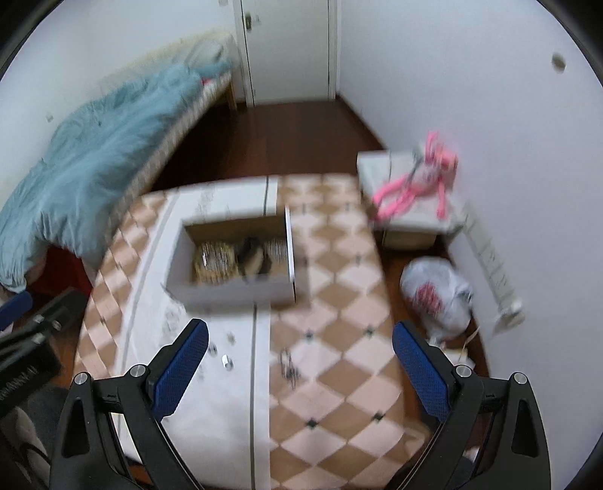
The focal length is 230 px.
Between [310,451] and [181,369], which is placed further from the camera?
[310,451]

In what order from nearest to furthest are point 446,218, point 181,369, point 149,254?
1. point 181,369
2. point 149,254
3. point 446,218

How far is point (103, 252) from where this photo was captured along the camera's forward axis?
433 mm

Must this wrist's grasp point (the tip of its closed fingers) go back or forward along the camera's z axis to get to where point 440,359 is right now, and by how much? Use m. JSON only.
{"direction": "back", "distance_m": 0.057}

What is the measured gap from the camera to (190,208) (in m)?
0.462

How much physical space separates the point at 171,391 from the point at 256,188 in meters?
0.465

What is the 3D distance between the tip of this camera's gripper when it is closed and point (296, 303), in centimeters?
20.6

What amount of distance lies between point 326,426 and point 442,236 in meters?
0.874

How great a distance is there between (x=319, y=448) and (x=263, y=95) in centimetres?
260.2

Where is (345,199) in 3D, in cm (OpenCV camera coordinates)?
(9.2, -11.4, 45.5)

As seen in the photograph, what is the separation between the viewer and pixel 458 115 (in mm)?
558

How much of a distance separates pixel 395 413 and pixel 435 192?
81.3cm

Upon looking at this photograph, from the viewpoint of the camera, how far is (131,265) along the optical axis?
0.382m

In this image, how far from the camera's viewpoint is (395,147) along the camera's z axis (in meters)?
1.134

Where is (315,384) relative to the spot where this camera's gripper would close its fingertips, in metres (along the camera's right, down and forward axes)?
(0.019, 0.127, 0.136)

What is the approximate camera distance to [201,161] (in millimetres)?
1385

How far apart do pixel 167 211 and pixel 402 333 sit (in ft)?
1.717

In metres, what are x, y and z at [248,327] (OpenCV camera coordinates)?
(-0.072, 0.101, 0.314)

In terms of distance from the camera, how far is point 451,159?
0.631 metres

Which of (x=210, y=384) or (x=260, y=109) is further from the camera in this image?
(x=260, y=109)

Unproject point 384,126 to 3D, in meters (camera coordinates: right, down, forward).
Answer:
(0.517, -0.787, 1.190)

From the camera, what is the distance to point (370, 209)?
0.599 meters

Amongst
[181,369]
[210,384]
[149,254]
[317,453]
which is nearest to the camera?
[181,369]

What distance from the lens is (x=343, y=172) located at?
1247 millimetres

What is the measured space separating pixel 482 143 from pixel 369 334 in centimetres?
68.8

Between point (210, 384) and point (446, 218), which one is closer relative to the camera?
point (210, 384)

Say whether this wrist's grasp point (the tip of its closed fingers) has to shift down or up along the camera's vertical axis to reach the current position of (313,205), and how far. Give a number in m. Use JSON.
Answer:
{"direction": "up", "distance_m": 0.134}
